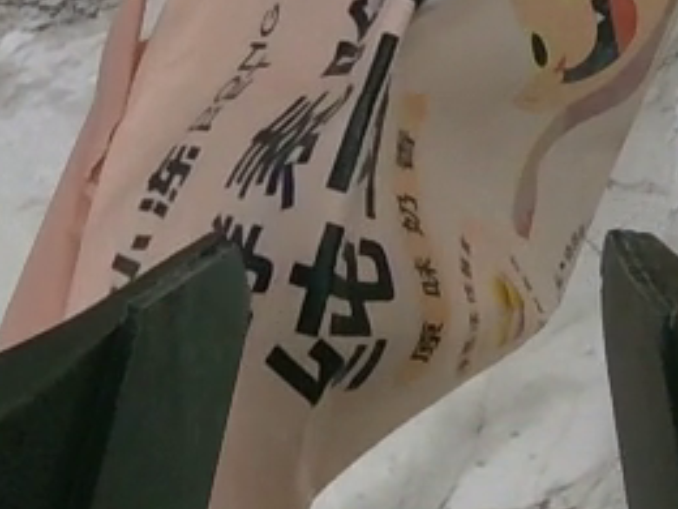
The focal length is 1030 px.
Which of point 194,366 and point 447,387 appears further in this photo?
point 447,387

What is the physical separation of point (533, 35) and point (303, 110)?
0.208 feet

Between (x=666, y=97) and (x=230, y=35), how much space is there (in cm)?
17.2

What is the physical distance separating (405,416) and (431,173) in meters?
0.045

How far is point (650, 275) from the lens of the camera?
119 mm

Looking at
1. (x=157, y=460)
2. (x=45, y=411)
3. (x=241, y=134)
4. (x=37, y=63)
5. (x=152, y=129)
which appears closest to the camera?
(x=45, y=411)

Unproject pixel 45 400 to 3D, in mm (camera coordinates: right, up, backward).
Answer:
(-24, -12, -90)

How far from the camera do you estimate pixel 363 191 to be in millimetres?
165

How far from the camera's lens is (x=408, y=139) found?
189mm

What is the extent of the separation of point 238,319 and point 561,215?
13.2cm

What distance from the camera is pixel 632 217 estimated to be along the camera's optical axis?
12.97 inches

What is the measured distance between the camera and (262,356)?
155mm

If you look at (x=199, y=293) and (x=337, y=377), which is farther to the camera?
(x=337, y=377)

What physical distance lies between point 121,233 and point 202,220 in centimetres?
3.1

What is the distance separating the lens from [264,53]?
0.196 metres

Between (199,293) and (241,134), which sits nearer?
(199,293)

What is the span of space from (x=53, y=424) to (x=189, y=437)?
0.037m

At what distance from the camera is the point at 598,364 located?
33.6 cm

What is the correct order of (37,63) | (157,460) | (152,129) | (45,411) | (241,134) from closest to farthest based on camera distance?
(45,411), (157,460), (241,134), (152,129), (37,63)

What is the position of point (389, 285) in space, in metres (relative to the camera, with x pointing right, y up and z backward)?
(0.009, -0.005, -0.170)

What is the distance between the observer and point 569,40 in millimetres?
219

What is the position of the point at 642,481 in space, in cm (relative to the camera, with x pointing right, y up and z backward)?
(3.6, -2.6, -12.0)

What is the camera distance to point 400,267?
0.174 meters
